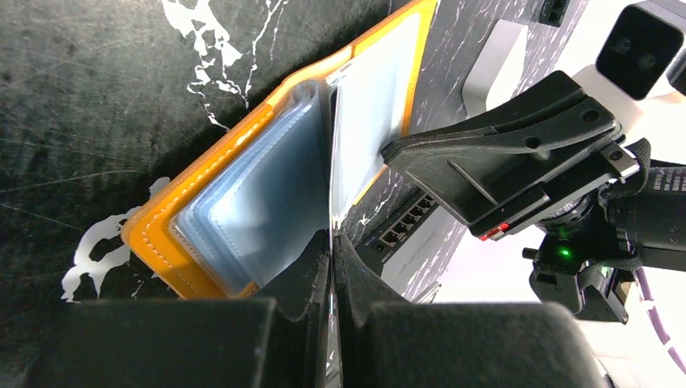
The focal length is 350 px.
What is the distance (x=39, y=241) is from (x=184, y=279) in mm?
37

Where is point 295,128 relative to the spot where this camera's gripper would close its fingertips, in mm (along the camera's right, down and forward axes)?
(-11, -41, -32)

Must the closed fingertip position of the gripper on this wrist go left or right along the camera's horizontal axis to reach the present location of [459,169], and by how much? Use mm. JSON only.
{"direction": "right", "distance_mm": 75}

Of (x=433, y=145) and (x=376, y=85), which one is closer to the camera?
(x=376, y=85)

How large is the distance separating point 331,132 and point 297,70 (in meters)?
0.025

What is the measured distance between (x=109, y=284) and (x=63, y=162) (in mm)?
42

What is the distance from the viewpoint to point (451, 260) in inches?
35.61

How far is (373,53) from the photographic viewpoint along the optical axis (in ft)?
0.460

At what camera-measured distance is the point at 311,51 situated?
4.96 inches

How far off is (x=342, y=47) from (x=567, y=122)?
0.136 metres

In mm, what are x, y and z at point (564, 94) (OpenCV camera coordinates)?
(131, -60, 199)

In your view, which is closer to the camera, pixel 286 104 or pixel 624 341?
pixel 286 104

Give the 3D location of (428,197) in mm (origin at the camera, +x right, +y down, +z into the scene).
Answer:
(84, 0, 321)

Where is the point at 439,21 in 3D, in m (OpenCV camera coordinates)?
(0.059, -0.101, 0.199)

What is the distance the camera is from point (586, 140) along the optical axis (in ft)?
0.625

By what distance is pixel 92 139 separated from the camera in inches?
3.17

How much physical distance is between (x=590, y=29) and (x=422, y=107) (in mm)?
780

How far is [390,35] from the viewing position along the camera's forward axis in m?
0.145

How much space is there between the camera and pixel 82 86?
7.4 centimetres

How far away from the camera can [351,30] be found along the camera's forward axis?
139 millimetres

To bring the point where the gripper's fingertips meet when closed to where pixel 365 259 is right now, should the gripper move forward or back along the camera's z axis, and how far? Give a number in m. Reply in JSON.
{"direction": "forward", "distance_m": 0.108}

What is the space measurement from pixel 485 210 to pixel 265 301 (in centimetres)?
21.5

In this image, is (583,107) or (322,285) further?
(583,107)

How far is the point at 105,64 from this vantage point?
76mm

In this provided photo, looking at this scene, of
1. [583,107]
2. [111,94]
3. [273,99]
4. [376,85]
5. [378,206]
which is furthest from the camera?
[378,206]

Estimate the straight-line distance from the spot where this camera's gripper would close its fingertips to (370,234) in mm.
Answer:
129

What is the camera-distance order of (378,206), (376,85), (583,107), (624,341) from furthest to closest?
(624,341)
(378,206)
(583,107)
(376,85)
